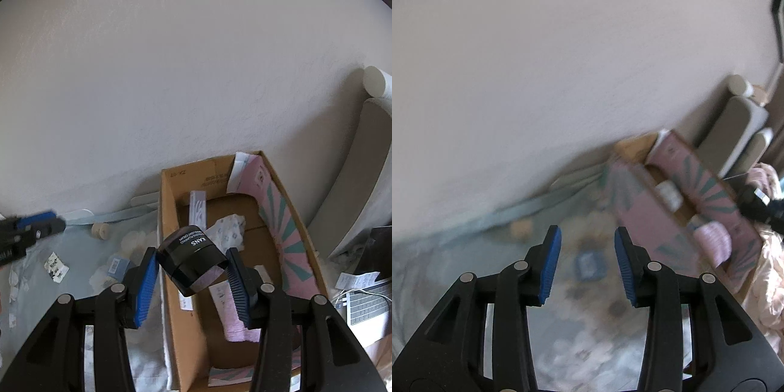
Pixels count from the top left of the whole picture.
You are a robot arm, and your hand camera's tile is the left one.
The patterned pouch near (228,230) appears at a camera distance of 27 cm.
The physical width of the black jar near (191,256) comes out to 3 cm.
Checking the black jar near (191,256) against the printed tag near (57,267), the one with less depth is the black jar.
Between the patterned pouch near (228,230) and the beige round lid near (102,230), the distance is 25 cm.
